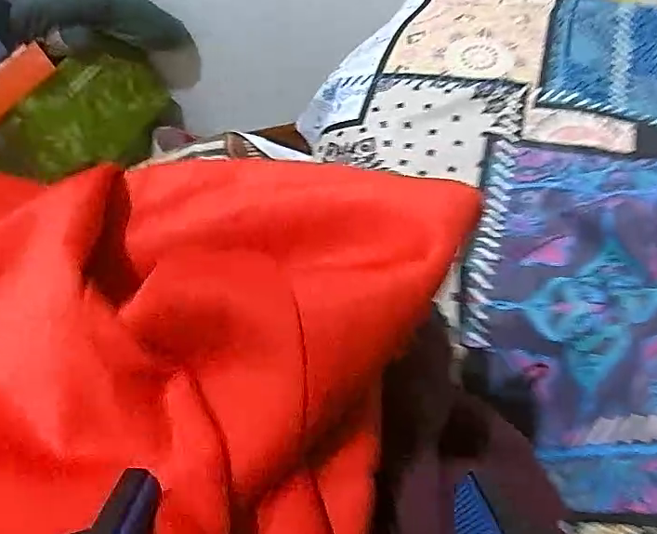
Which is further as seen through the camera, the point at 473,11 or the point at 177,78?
the point at 177,78

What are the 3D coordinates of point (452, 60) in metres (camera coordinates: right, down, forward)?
(0.105, -0.177, 0.458)

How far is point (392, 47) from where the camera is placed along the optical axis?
487mm

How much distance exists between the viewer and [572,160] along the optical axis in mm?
382

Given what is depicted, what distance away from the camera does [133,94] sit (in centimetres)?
133.8

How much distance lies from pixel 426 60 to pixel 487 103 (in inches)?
2.78

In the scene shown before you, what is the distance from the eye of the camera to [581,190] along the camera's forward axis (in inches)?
14.49

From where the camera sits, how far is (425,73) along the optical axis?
1.502 feet

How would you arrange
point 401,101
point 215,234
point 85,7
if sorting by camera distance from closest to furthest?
point 215,234 < point 401,101 < point 85,7

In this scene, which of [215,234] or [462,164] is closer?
[215,234]

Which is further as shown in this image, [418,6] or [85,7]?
[85,7]

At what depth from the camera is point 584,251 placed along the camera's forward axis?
34.0 cm

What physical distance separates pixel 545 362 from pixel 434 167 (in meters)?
0.174

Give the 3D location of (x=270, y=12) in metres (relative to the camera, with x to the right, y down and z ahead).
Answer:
(-0.133, -0.627, 1.296)

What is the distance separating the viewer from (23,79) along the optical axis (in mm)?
1085

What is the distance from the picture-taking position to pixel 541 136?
15.87 inches

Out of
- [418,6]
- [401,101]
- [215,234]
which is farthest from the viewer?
[418,6]

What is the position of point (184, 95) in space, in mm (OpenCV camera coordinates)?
(-406, -502, 1559)

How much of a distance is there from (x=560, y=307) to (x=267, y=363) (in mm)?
246

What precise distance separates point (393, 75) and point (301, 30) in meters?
0.949

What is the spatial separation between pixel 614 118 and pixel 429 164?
0.151 m

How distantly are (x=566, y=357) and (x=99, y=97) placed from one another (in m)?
1.270

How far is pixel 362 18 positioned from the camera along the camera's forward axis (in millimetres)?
1243
